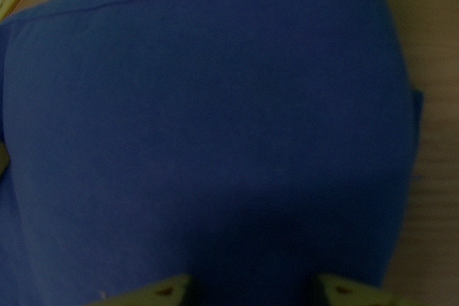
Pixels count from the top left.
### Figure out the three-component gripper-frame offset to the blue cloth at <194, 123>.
2.4 cm left, 3.7 cm up and 4.3 cm forward

